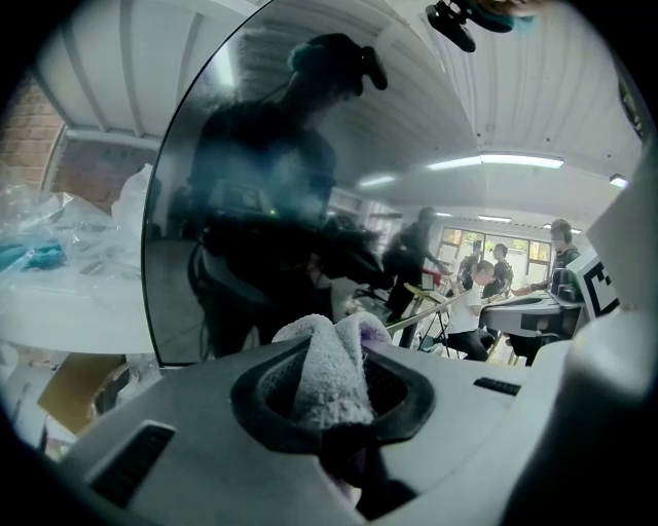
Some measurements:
How far is the cloth at column 330, row 359 from me, looking through this camera?
Approx. 7.2 cm
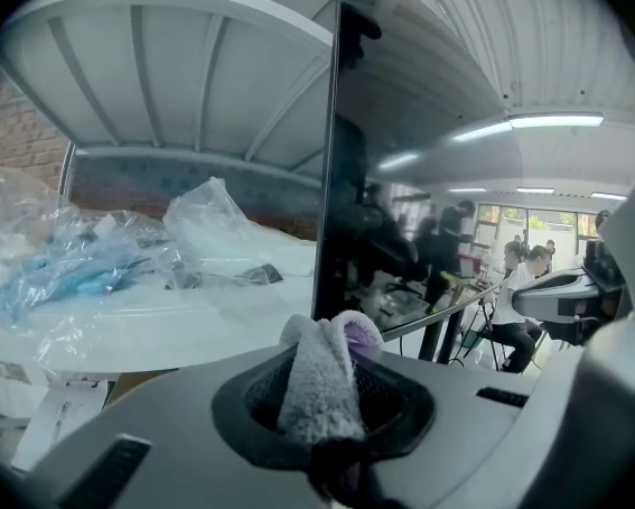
How far is the cloth at column 323, row 379 from me, looking through this camera?
Approx. 6.2 cm
